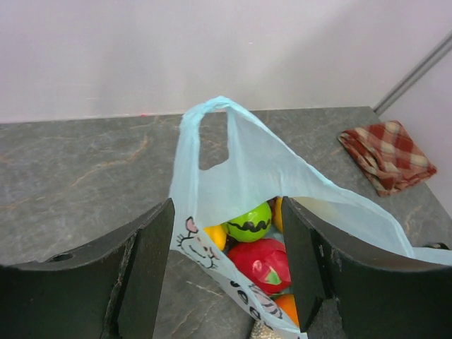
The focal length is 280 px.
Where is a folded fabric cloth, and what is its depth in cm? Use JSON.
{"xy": [387, 155], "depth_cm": 78.2}
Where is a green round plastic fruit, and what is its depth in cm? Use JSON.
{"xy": [248, 223], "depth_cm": 42.0}
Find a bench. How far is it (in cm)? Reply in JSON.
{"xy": [85, 169], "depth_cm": 51.4}
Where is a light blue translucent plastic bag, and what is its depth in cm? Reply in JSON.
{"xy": [247, 162], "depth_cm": 36.8}
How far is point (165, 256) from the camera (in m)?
0.131
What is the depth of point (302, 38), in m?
0.591
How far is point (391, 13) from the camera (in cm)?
61.2
